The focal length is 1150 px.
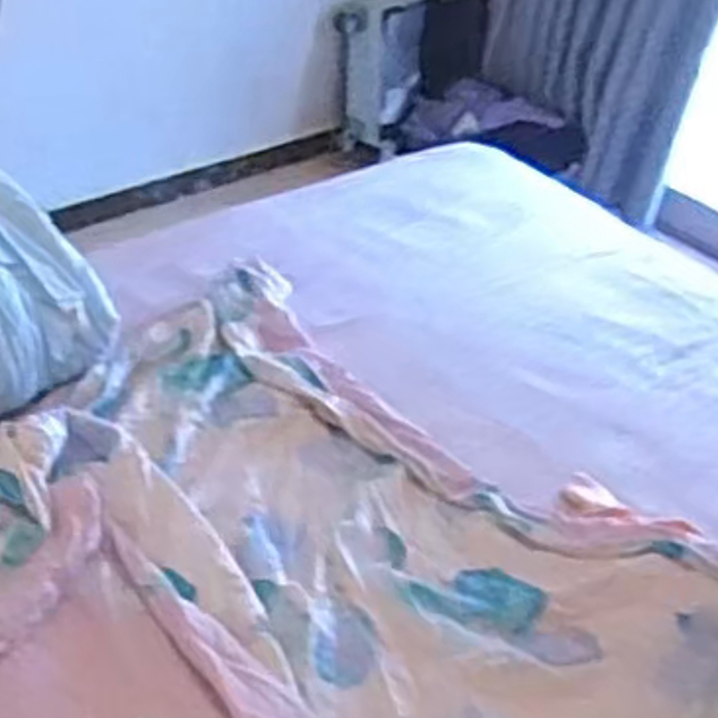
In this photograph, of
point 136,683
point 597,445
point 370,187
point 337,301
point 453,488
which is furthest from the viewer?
point 370,187

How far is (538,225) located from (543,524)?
0.967 m

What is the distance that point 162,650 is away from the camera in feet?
3.894

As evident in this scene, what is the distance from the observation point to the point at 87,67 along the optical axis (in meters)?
2.629

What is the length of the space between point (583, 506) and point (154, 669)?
63.9cm

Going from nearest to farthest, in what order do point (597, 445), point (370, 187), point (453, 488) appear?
point (453, 488) → point (597, 445) → point (370, 187)

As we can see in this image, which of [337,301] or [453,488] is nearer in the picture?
[453,488]

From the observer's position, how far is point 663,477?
1703 millimetres

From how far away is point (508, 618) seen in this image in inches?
53.60

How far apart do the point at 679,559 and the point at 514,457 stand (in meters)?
0.347

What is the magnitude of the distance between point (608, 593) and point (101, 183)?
1.841 meters

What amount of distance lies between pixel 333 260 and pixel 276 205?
0.231 metres

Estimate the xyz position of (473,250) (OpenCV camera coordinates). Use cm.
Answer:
(20.4, -19.8, 218.8)

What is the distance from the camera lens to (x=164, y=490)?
4.540 feet

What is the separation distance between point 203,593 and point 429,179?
135.0 cm

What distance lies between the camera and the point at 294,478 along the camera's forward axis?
149.2 centimetres

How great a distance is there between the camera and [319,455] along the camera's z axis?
154.9cm

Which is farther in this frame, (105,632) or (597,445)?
(597,445)

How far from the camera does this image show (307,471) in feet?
4.984

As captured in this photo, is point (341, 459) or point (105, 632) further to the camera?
point (341, 459)

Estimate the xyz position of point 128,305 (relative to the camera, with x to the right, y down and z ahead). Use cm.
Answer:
(-37.9, -8.7, 186.9)

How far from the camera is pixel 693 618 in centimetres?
136.8

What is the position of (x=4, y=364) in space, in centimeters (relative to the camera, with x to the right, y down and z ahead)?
(-43.8, 0.7, 138.6)
